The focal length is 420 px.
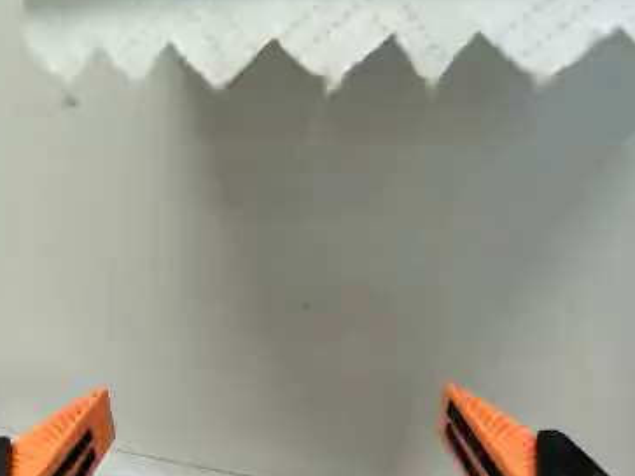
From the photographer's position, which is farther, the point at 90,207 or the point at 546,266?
the point at 90,207

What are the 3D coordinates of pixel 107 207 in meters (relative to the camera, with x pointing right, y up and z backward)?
(-0.169, 0.025, -0.327)

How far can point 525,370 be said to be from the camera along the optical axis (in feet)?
1.043

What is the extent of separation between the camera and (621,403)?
0.315m

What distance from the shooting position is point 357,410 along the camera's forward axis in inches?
13.75

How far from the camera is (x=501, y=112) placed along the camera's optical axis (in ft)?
0.897

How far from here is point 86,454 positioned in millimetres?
141

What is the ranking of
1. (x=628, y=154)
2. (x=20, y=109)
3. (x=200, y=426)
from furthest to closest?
(x=200, y=426) > (x=20, y=109) > (x=628, y=154)

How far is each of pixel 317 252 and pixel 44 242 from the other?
0.785 feet

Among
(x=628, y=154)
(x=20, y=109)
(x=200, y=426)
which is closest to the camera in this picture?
(x=628, y=154)

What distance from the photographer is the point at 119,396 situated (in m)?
0.385

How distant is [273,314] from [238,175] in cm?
11.1

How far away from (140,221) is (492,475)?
0.954 ft

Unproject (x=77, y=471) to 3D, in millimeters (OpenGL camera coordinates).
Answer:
(-87, -85, -134)

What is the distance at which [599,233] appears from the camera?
0.285m

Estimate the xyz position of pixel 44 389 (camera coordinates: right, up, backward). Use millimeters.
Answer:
(-290, -159, -399)

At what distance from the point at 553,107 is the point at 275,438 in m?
0.330

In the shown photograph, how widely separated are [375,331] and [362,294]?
0.107 feet

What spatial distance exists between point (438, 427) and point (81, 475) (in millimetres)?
289

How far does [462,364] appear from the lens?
32.4cm

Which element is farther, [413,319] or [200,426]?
[200,426]

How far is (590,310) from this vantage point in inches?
11.77
